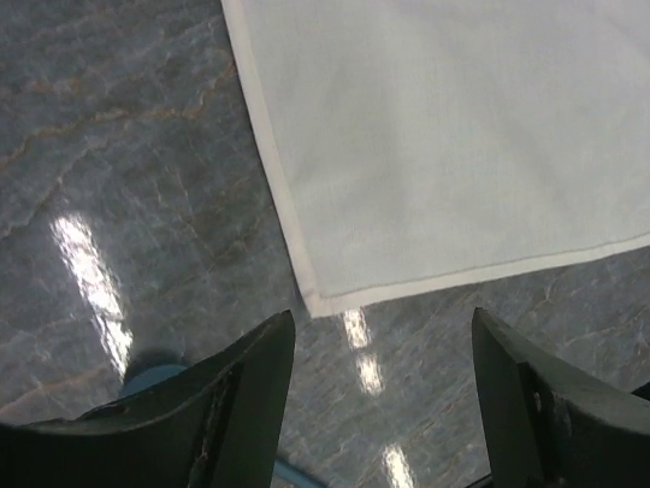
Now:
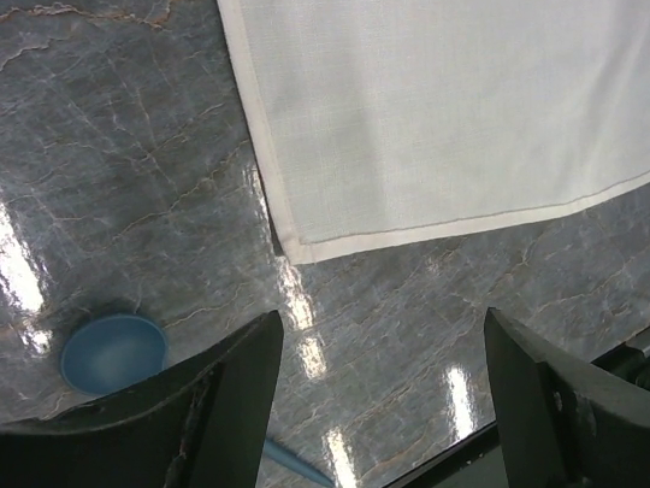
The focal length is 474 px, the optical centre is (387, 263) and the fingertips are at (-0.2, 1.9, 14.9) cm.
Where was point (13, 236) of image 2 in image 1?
[81, 302]
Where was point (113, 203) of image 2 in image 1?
[160, 268]
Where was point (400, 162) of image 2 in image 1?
[415, 217]
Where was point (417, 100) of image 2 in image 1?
[431, 161]
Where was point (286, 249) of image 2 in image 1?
[308, 303]
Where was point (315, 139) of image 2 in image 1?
[334, 202]
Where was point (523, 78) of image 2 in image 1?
[538, 133]
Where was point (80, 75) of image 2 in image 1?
[131, 165]
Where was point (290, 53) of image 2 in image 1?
[309, 128]
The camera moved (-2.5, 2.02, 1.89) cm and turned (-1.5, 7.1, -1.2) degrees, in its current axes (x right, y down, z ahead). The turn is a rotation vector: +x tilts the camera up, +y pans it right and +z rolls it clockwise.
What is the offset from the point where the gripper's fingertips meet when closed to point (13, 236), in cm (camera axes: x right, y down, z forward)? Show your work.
Match in image 1: (81, 302)
Lens distortion: small
Corrected for the turn = (81, 302) rotated by (1.5, -7.1, 1.2) degrees = (-10, 285)
Parallax in y = 285 − 236 = 49 px
Pixels from centre = 285 − 263 = 22 px
Depth = (focal length × move down − pixels from centre × move ahead) ÷ parallax = (474 × 2.02 − 22 × 1.89) ÷ 49 = (957.48 − 41.58) ÷ 49 = 915.9 ÷ 49 = 18.7 cm
Right of the camera ≈ -15.0 cm
Down from the camera ≈ -1.1 cm
From the fingertips = (right, down, depth) − fingertips = (-15.0, -1.1, 18.7) − (-0.2, 1.9, 14.9) = (-14.8, -3.0, 3.8) cm
Would closing now pinch that exact spot? no
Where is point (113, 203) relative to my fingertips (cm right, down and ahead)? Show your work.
Match in image 1: (160, 268)
Lens distortion: small
Corrected for the turn = (160, 268) rotated by (1.5, -7.1, 1.2) degrees = (83, 250)
Parallax in y = 250 − 203 = 47 px
Pixels from centre = 250 − 263 = -13 px
Depth = (focal length × move down − pixels from centre × move ahead) ÷ parallax = (474 × 2.02 − (-13) × 1.89) ÷ 47 = (957.48 − (-24.57)) ÷ 47 = 982.05 ÷ 47 = 20.9 cm
Right of the camera = (x − centre x) × depth ÷ focal length = (113 − 387) × 20.9 ÷ 474 = -12.1 cm
Down from the camera = (y − centre y) × depth ÷ focal length = (203 − 263) × 20.9 ÷ 474 = -2.6 cm
From the fingertips = (right, down, depth) − fingertips = (-12.1, -2.6, 20.9) − (-0.2, 1.9, 14.9) = (-11.9, -4.5, 6.0) cm
Would closing now pinch that exact spot? no
